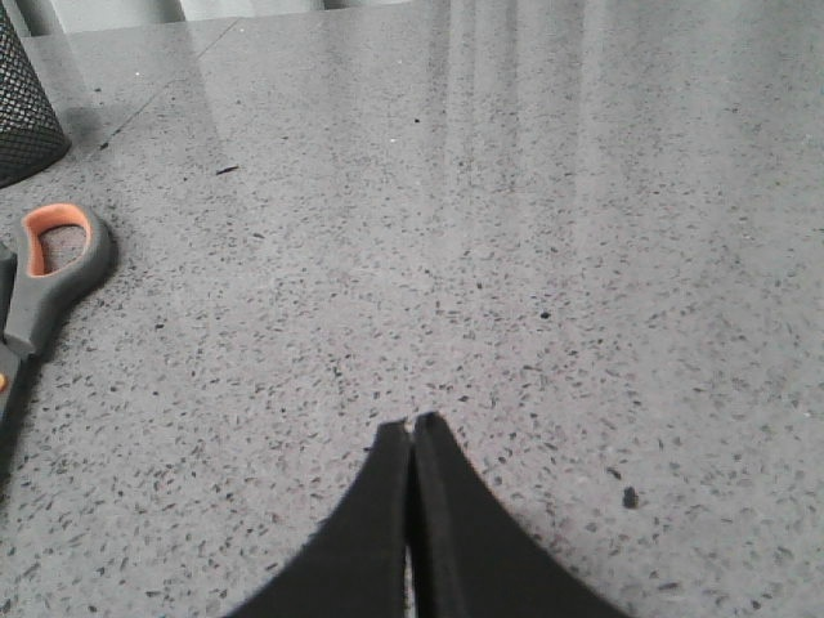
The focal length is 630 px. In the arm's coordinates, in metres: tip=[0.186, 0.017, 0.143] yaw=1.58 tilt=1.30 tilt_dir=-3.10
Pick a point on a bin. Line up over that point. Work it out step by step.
Bin: pixel (23, 116)
Going straight down, the gripper lands at: (448, 582)
Error right in the picture ≈ -0.204 m
Error up in the picture ≈ 0.257 m
Picture right, in the arm's axes = (cos(yaw), sin(yaw)) = (cos(1.58), sin(1.58)) = (-0.009, 1.000)
Picture up, in the arm's axes = (-sin(yaw), cos(yaw)) = (-1.000, -0.009)
Move = error right × picture right + error up × picture up = -0.204 × (-0.009, 1.000) + 0.257 × (-1.000, -0.009) = (-0.255, -0.206) m
Goal = tip + move = (0.186, 0.017) + (-0.255, -0.206) = (-0.069, -0.189) m
Length of the move = √((-0.255)² + (-0.206)²) = 0.328 m
Lined up before the move (within 0.02 m)? 0.328 ≥ 0.02, so no
